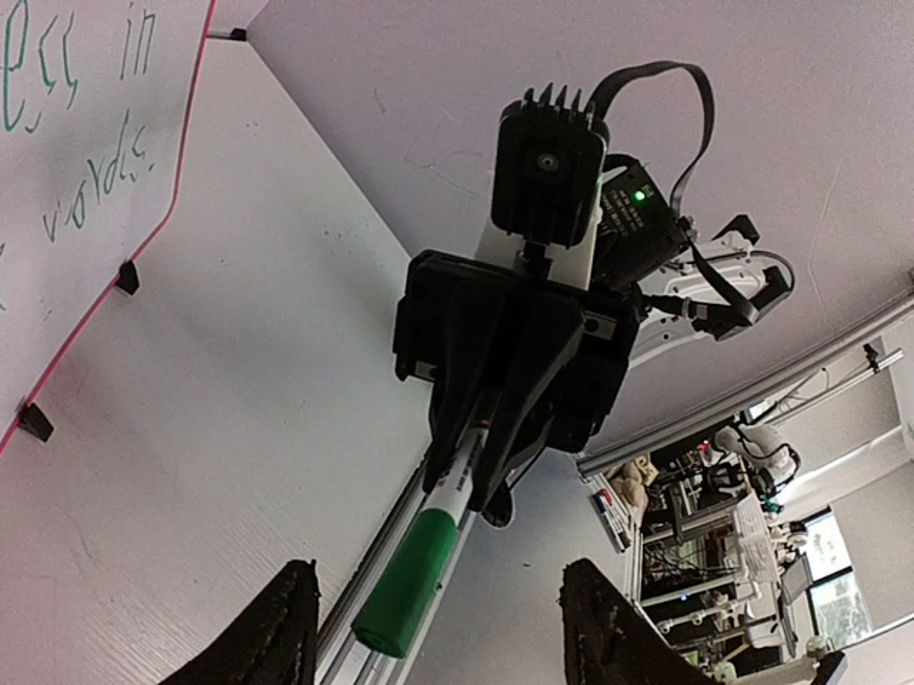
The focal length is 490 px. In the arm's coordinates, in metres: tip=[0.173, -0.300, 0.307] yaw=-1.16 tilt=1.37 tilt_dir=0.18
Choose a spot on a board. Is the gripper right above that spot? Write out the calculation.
Board: at (100, 74)
Where the gripper would land: (438, 581)
Gap right in the picture ≈ -0.183 m
Gap up in the picture ≈ 0.209 m
Picture right, in the arm's axes = (cos(yaw), sin(yaw)) = (cos(-1.16), sin(-1.16)) = (0.399, -0.917)
Picture up, in the arm's axes = (-sin(yaw), cos(yaw)) = (0.917, 0.399)
Move = gap right × picture right + gap up × picture up = -0.183 × (0.399, -0.917) + 0.209 × (0.917, 0.399) = (0.119, 0.251) m
Goal = tip + move = (0.173, -0.300) + (0.119, 0.251) = (0.292, -0.049) m
Distance to move = √(0.119² + 0.251²) = 0.278 m
Lined up (within 0.02 m)? 0.278 ≥ 0.02, so no
